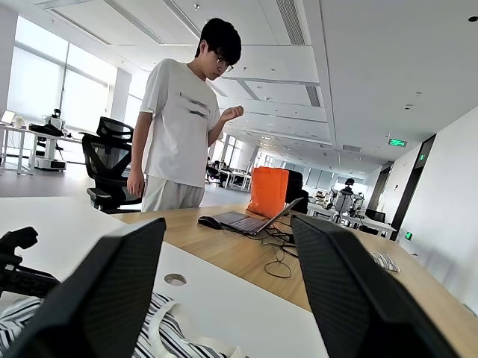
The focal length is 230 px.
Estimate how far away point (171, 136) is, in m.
1.047
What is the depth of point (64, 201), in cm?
77.3
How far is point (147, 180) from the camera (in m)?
1.062
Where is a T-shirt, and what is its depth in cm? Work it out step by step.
Position in the image: (180, 100)
Opposite edges: (165, 178), (189, 69)
Span in the image = √((189 − 165)² + (178 − 69)²) = 112 px
Actual span ≈ 51.7 cm
Distance = focal length × actual span / span in the image = 230 × 51.7 / 112 = 106.2 cm
